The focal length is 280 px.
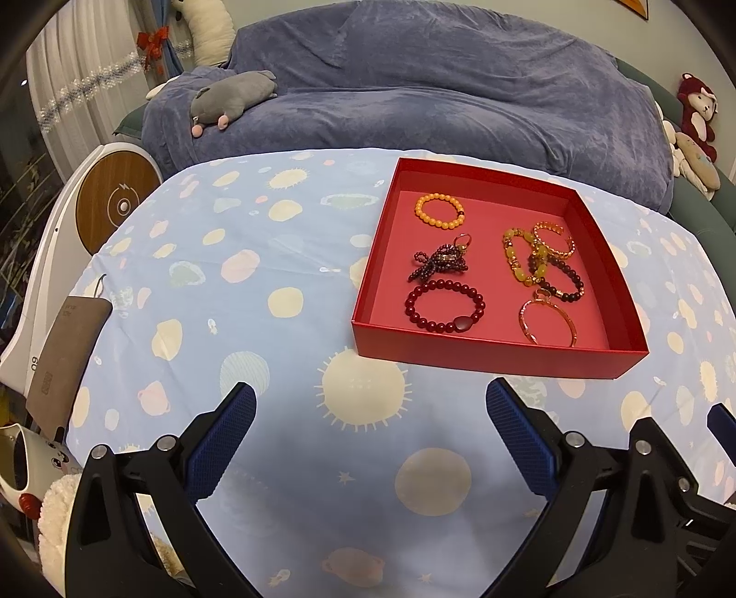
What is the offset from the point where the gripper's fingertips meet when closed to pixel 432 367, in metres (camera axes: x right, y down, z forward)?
(0.048, 0.017, 0.075)

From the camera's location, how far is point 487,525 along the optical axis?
129 mm

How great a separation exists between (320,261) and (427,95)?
36.73 inches

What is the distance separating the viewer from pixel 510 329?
21.9cm

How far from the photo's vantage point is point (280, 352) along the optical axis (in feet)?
0.720

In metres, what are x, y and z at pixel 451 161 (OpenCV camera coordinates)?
(0.137, -0.225, 0.413)

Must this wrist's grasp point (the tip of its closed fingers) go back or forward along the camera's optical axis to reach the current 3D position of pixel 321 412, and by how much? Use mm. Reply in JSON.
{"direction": "forward", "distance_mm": 58}

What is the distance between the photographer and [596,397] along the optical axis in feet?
0.563

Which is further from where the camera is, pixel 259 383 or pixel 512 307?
pixel 512 307

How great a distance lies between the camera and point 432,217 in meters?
0.313

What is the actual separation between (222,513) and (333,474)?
9.1 centimetres

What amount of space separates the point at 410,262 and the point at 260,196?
0.827 ft

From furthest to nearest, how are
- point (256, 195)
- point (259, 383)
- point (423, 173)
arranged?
1. point (256, 195)
2. point (423, 173)
3. point (259, 383)

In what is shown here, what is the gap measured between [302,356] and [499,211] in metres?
0.285

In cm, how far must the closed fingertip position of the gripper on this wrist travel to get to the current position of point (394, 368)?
8.2

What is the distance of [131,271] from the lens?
298 mm

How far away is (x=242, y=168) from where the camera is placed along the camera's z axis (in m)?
0.450

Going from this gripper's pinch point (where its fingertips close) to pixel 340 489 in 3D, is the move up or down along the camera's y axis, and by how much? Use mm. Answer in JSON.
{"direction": "down", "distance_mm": 90}

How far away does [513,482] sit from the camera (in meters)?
0.145

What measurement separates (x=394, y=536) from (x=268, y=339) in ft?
0.594

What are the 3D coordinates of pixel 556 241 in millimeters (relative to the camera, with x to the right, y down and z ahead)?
(229, -69, 285)

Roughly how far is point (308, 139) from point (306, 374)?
836mm

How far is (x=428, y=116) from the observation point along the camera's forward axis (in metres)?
0.734

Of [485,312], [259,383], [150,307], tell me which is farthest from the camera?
[150,307]

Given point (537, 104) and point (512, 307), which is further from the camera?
point (537, 104)

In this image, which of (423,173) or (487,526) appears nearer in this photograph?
(487,526)

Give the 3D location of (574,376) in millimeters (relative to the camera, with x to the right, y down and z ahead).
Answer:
(170, 65, 182)
